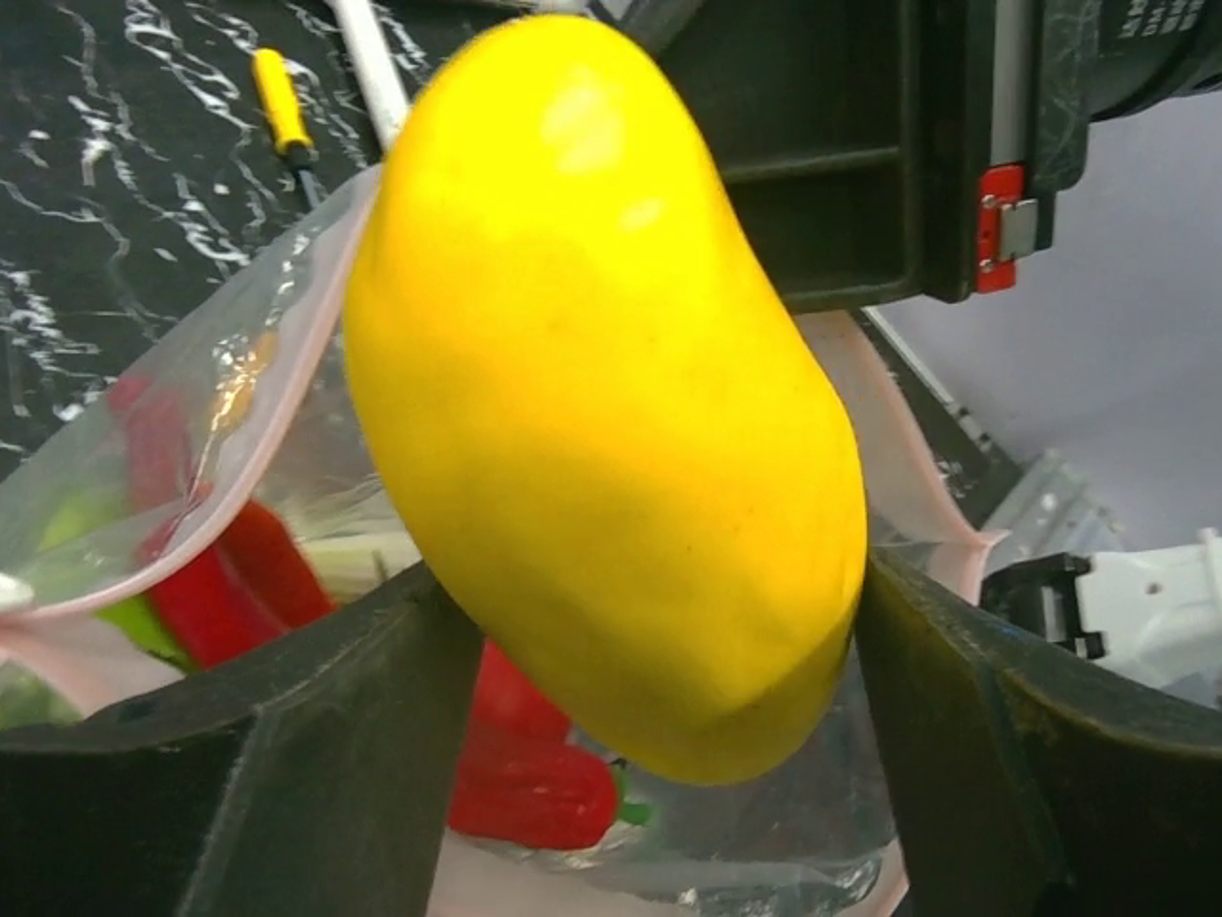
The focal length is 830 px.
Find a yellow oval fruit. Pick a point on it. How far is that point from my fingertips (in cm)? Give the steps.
Where the fingertips would meet: pixel (666, 565), depth ≈ 14.9 cm
Yellow oval fruit: pixel (611, 383), depth ≈ 9.0 cm
Ahead = object depth − fingertip depth = 9.0 − 14.9 = -5.9 cm
Right of the fingertips ≈ -0.5 cm
Down from the fingertips ≈ -2.7 cm
Total distance = √(ahead² + right² + down²) = √((-5.9)² + (-0.5)² + (-2.7)²) = 6.5 cm
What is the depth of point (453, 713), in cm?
13.1
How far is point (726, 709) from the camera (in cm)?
11.7
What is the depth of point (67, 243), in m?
0.430
